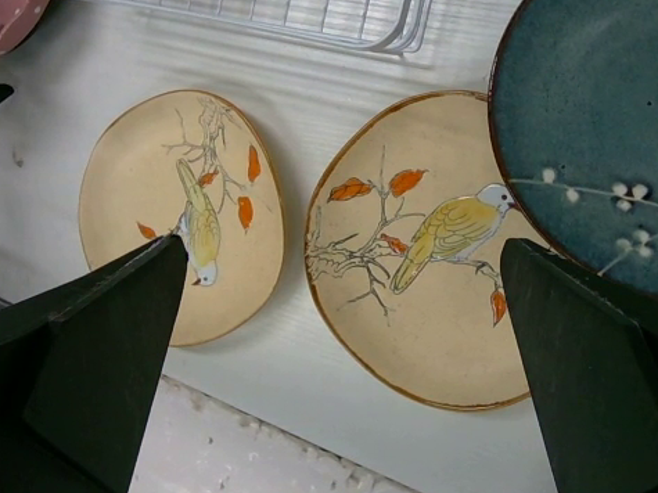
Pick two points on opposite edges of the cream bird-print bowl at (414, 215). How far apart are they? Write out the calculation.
True span: about 19.8 cm
Edges: (409, 396), (436, 93)
Apparent span = sqrt((436 - 409)^2 + (396 - 93)^2) = 304 px
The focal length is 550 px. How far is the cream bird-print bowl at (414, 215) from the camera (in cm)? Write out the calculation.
Depth = focal length * true span / apparent span = 550 * 19.8 / 304 = 35.8 cm
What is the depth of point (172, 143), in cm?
44.8
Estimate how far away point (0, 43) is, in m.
0.469
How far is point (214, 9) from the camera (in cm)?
44.6
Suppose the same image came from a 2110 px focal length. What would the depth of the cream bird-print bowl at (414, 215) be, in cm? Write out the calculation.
Depth = focal length * true span / apparent span = 2110 * 19.8 / 304 = 137.4 cm
